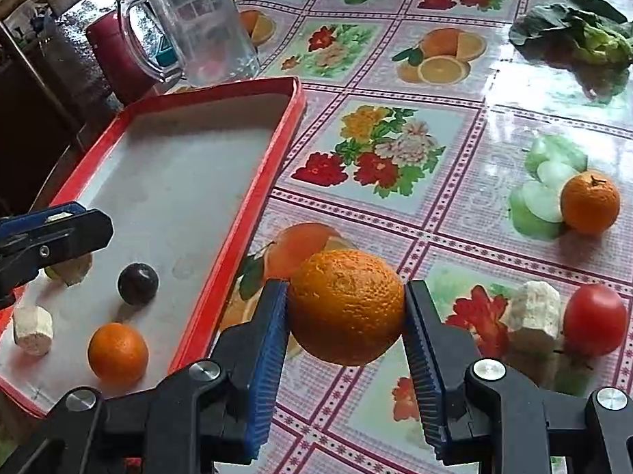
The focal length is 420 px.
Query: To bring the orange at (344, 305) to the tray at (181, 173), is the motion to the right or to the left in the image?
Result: Left
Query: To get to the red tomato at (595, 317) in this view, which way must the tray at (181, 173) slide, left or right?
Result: Right
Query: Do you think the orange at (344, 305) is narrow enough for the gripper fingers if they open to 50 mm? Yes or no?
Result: Yes
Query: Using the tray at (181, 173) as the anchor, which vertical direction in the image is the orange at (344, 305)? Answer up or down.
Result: Down
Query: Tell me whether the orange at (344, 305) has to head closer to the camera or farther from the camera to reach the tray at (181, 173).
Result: Farther
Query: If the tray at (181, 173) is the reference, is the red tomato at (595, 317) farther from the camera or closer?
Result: Closer
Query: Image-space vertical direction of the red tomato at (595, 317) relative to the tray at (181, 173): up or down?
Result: Down
